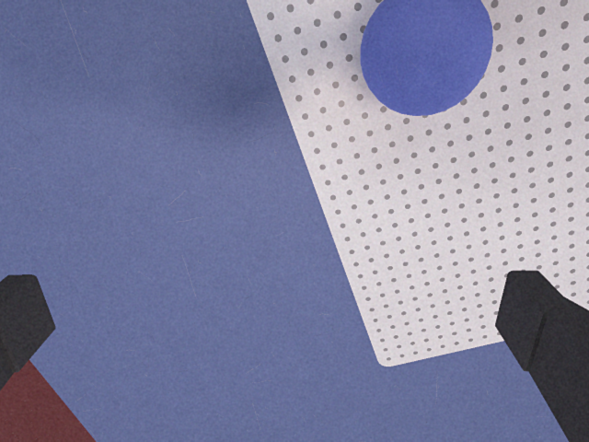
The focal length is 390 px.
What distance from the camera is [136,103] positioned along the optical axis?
220mm

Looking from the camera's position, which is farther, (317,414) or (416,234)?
(317,414)

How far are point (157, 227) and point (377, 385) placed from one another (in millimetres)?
217

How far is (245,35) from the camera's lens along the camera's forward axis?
20.2 cm

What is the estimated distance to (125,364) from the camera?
320 mm

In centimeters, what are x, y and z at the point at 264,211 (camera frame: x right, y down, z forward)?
(-1.9, -0.6, 25.0)

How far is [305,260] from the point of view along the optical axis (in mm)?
267

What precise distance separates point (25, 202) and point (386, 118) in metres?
0.230

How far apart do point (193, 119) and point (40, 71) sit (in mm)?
84

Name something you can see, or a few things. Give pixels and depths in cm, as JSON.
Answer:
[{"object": "ball", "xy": [425, 53], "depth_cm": 15.2}]

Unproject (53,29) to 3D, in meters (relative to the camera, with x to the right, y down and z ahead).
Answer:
(-0.124, -0.099, 0.203)

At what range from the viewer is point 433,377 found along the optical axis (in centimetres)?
31.7

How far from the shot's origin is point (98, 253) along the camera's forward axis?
26.9 cm

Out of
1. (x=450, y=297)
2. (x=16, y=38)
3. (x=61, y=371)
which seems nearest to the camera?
(x=16, y=38)

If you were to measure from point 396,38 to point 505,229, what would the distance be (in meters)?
0.157

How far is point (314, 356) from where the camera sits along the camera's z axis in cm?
31.0

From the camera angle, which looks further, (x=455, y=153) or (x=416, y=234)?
(x=416, y=234)

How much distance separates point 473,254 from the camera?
0.853 ft
